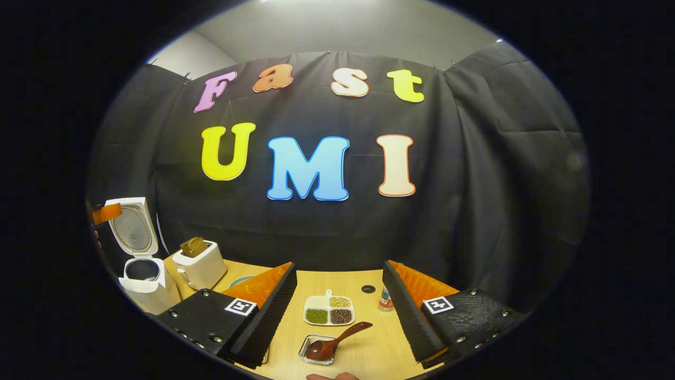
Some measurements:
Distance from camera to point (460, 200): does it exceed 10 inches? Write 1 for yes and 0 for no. 1
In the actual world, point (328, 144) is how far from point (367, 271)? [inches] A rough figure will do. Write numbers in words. twenty-five inches
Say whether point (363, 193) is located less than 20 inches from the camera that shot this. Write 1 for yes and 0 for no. 0
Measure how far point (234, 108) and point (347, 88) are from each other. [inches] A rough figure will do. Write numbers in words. twenty-three inches
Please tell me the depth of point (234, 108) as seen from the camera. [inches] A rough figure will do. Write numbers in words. twenty-five inches
